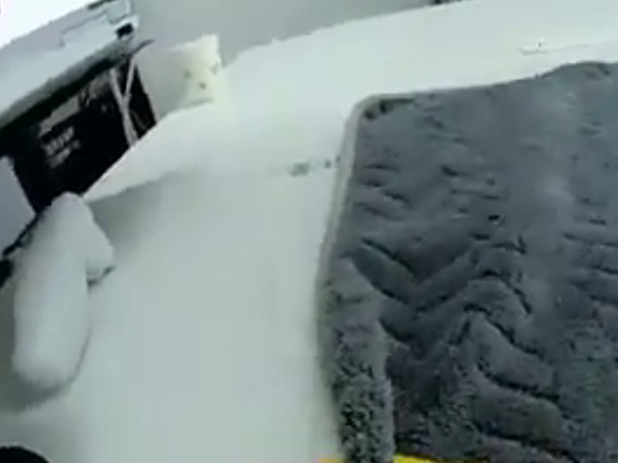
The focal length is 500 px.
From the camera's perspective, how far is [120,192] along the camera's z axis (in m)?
0.413

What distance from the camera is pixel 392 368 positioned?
144 millimetres

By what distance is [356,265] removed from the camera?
198mm

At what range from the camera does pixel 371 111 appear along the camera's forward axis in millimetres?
355

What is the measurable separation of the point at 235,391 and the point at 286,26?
268.8 cm

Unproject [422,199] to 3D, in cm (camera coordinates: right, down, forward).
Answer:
(5.3, -1.5, 22.8)

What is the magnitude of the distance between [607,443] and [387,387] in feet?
0.210

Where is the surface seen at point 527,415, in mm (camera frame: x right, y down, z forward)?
(56, 48, 113)

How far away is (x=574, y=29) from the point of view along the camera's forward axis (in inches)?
19.82

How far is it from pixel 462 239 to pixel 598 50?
35.5 cm

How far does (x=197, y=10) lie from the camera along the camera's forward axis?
2475 mm

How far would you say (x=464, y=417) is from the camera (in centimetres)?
11.9

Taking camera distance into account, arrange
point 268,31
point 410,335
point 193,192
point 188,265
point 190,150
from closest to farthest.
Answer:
point 410,335
point 188,265
point 193,192
point 190,150
point 268,31

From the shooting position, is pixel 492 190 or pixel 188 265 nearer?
pixel 492 190

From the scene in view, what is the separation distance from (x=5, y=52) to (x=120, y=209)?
15.8 cm

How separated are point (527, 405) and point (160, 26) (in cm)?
277.3

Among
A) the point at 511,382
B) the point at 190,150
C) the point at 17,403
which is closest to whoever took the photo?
the point at 511,382

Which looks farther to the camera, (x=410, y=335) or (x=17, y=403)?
(x=17, y=403)

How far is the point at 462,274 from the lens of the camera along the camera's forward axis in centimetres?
17.0

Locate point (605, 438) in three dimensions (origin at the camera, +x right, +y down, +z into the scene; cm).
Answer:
(7.2, 5.2, 9.9)

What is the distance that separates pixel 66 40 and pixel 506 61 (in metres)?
0.382

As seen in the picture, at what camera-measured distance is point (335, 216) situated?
0.242m
